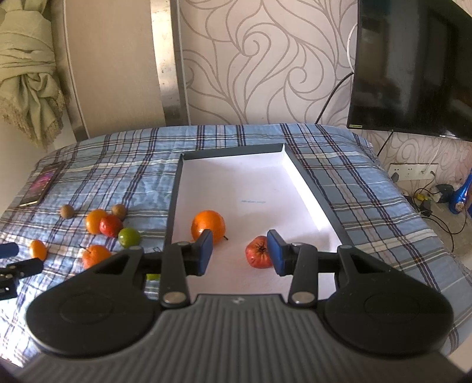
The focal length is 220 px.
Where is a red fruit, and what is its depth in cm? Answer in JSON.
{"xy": [258, 256], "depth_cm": 19.2}
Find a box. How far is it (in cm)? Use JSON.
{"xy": [312, 188], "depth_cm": 27.0}
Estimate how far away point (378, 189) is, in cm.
31.1
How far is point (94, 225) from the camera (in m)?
0.244
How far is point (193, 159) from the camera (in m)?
0.348
